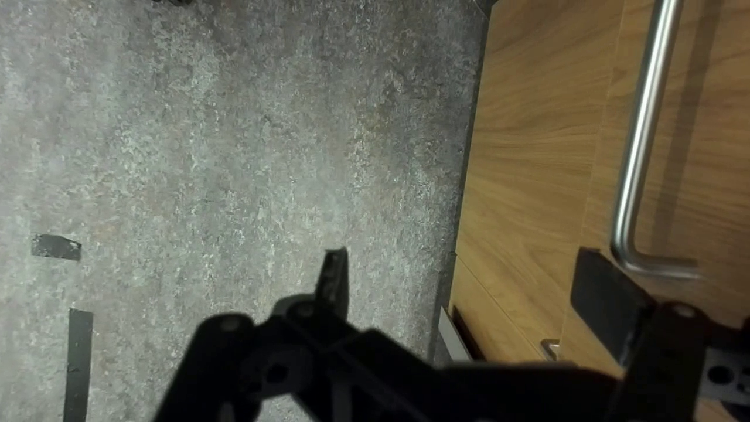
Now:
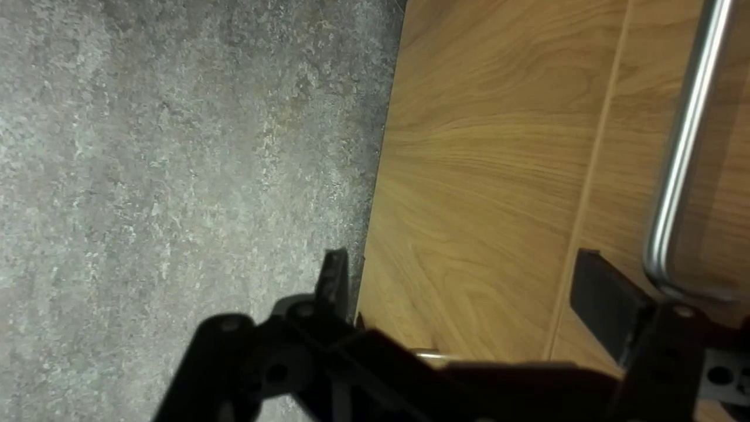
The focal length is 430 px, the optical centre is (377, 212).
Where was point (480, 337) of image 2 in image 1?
hidden
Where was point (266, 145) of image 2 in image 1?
[356, 150]
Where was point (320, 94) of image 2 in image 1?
[406, 99]
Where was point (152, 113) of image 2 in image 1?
[256, 126]
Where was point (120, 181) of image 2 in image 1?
[230, 190]
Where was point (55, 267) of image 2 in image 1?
[178, 268]
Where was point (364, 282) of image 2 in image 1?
[457, 277]
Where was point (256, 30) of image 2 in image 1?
[346, 44]
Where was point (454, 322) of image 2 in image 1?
hidden
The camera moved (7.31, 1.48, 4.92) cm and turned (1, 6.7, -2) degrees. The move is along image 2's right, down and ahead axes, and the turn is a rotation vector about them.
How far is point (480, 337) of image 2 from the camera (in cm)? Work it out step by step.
In image 1: hidden, so can't triangulate
Depth ≈ 29.9 cm
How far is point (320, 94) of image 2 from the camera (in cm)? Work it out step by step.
In image 1: (406, 99)
Lens distortion: small
With the camera's turn undone = (406, 99) rotated by (-1, -6.7, 2) degrees = (359, 107)
Parallax in x = 359 - 320 = 39 px
Pixels from centre = 359 - 377 = -18 px
Depth = (focal length · move right - pixels from centre · move ahead) / parallax = (430 · 7.31 - (-18) · 4.92) / 39 = (3143.3 - (-88.56)) / 39 = 3231.86 / 39 = 82.9 cm
